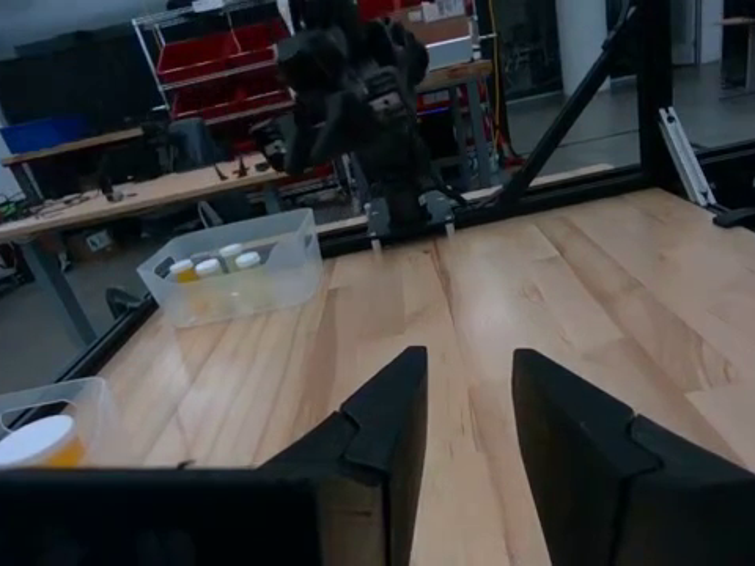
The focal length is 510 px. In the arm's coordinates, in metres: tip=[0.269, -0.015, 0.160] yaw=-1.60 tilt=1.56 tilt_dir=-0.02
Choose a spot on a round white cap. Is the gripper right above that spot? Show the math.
Round white cap: pixel (40, 439)
Where the gripper would land: below the picture
Offset right in the picture ≈ -0.275 m
Offset up in the picture ≈ 0.159 m
Picture right, in the arm's axes = (cos(yaw), sin(yaw)) = (cos(-1.60), sin(-1.60)) = (-0.029, -1.000)
Picture up, in the arm's axes = (-sin(yaw), cos(yaw)) = (1.000, -0.029)
Move = offset right × picture right + offset up × picture up = -0.275 × (-0.029, -1.000) + 0.159 × (1.000, -0.029) = (0.167, 0.270) m
Goal = tip + move = (0.269, -0.015) + (0.167, 0.270) = (0.436, 0.255) m
Length of the move = √(0.167² + 0.270²) = 0.317 m
Lined up (within 0.02 m)? 0.317 ≥ 0.02, so no
